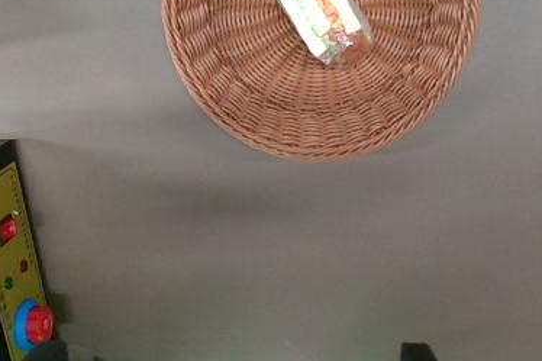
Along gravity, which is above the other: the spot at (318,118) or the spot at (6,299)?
spot at (6,299)
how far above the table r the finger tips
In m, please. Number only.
0.458
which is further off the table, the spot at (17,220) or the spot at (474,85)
spot at (17,220)
